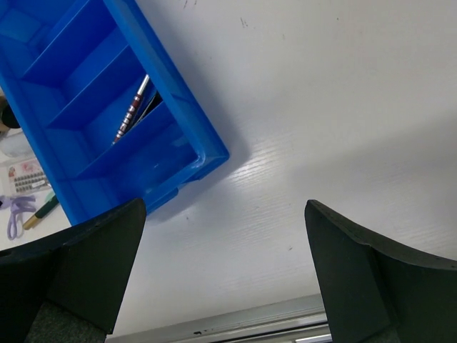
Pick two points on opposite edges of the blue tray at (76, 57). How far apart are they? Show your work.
True span ~ 20.4 cm
Opposite edges: (25, 131), (168, 58)
Span in the image = sqrt((168 - 25)**2 + (131 - 58)**2) = 161 px
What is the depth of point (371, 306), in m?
0.07
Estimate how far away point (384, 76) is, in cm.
29.3
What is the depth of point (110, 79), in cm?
35.6
